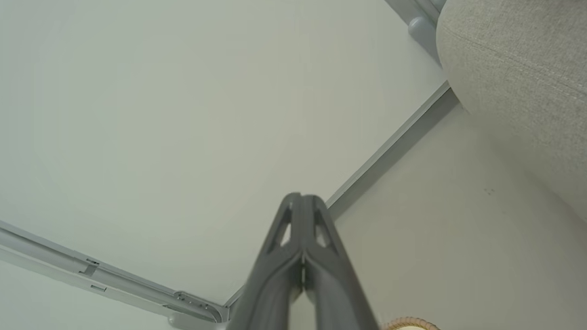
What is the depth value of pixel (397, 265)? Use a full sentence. Seen from the camera, pixel (397, 265) lies at a depth of 25.9 inches.
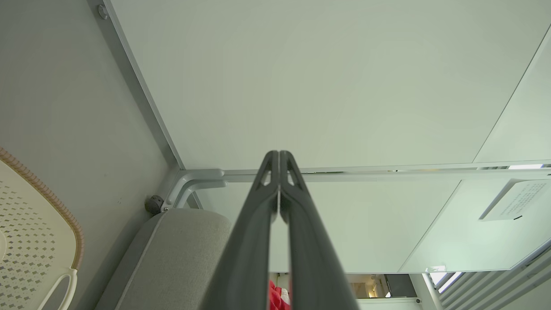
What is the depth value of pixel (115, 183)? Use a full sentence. Seen from the camera, pixel (115, 183) lies at a depth of 23.9 inches.
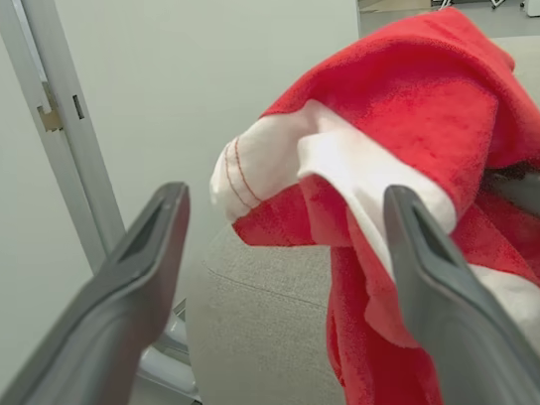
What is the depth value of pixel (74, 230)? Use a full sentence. Seen from the camera, pixel (74, 230) lies at a depth of 27.0 inches.
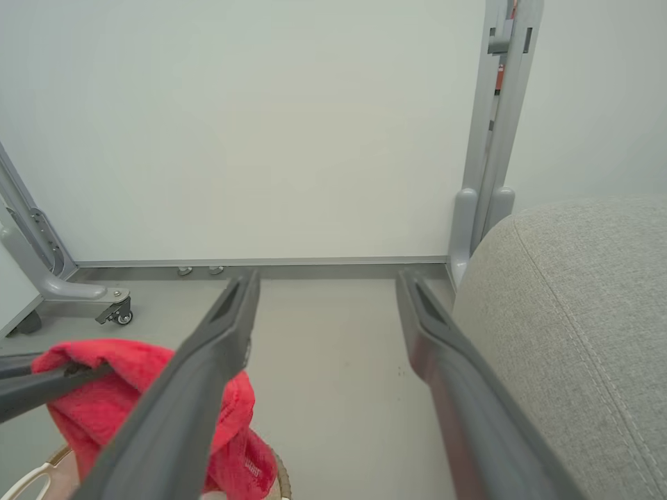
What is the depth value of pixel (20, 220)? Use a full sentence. Seen from the camera, pixel (20, 220) lies at a depth of 26.6 inches.
